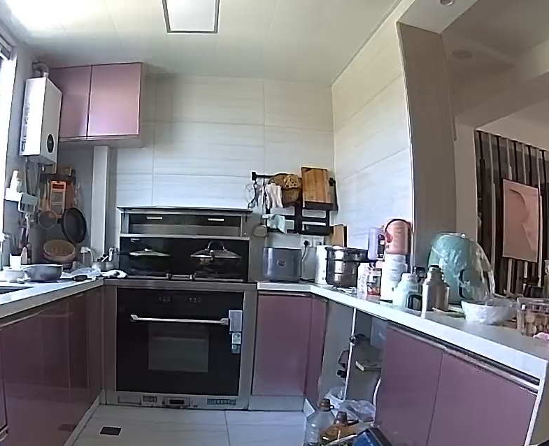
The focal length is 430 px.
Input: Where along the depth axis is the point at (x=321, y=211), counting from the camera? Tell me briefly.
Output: I'd estimate 3.2 m.
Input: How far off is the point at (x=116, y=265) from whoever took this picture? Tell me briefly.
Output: Roughly 2.7 m.
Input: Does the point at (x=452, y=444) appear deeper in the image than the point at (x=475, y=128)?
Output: Nope
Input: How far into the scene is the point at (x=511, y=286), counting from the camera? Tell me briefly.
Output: Roughly 3.6 m from the viewpoint.
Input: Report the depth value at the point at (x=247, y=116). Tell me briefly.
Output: Close to 3.2 m.
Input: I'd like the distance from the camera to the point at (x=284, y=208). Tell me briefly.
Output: It's 3.2 m away.
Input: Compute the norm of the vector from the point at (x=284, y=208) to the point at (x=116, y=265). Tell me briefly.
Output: Best guess: 1.3 m.
